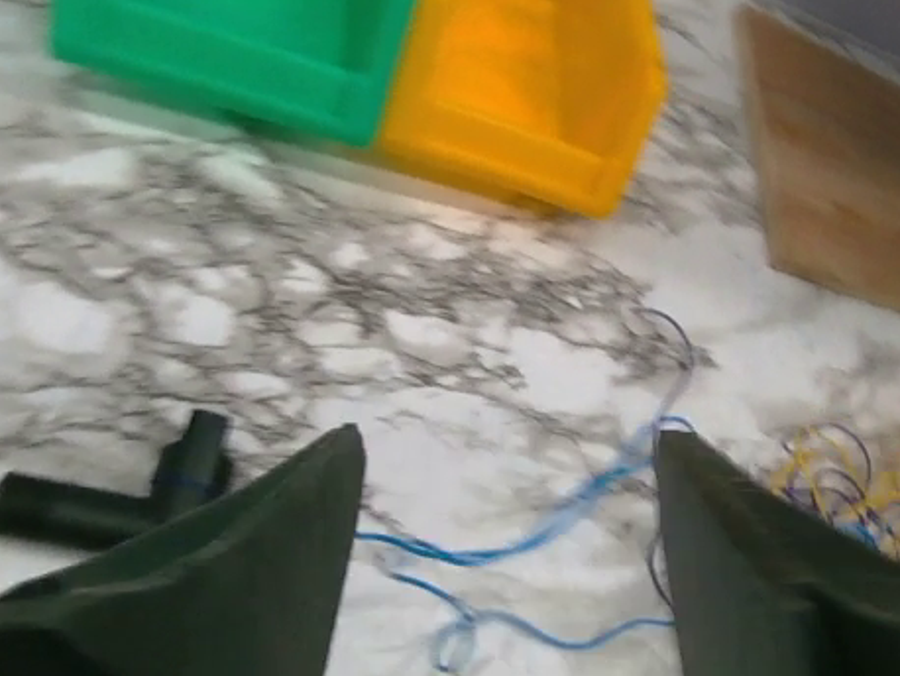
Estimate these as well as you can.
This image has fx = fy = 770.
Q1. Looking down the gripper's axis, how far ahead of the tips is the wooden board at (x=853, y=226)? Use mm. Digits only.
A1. 317

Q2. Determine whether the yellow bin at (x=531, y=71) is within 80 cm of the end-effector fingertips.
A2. yes

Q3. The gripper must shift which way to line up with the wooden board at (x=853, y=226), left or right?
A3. right

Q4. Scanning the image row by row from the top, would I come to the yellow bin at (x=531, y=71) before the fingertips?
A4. yes

